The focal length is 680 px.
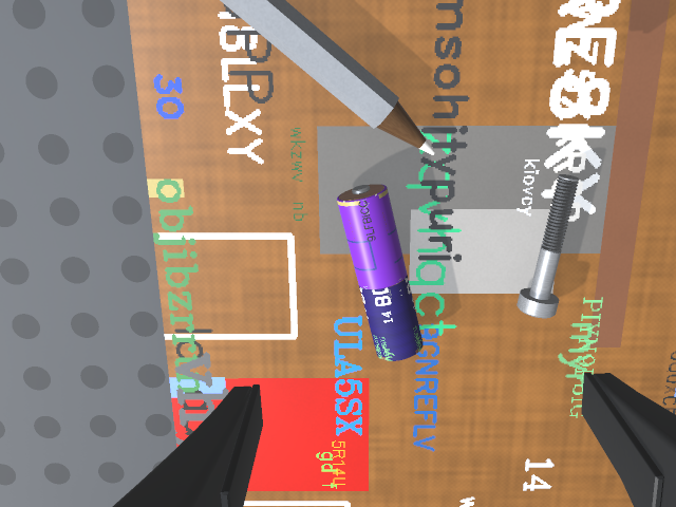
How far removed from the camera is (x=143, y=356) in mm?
217

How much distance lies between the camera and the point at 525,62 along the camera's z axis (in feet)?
0.59

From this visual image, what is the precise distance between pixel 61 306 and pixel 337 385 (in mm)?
88

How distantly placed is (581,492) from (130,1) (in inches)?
8.11

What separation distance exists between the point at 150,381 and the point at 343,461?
0.07 m

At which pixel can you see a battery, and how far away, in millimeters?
(380, 270), 187 millimeters

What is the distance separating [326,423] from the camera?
0.727 feet

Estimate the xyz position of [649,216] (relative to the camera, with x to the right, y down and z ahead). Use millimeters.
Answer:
(90, -11, 194)

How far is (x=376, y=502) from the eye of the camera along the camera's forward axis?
232mm

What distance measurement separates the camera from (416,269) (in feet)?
0.66

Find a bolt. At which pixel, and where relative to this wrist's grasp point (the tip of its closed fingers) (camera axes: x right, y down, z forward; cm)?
(549, 252), offset (4.4, -2.8, 6.1)

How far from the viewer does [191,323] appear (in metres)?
0.21

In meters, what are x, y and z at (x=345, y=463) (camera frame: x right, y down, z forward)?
(0.003, 0.070, 0.227)

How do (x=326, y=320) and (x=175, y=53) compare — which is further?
(x=326, y=320)

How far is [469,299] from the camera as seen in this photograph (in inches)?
8.07

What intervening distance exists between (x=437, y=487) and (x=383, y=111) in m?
0.13

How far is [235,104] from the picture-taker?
188 mm
